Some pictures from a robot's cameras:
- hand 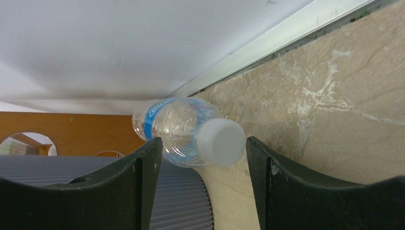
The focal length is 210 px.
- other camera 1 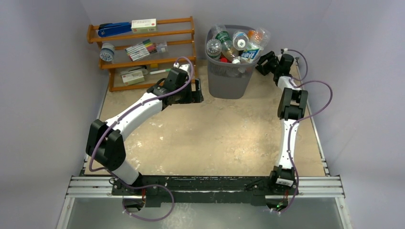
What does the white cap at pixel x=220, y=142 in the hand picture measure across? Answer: Roughly 0.033 m.
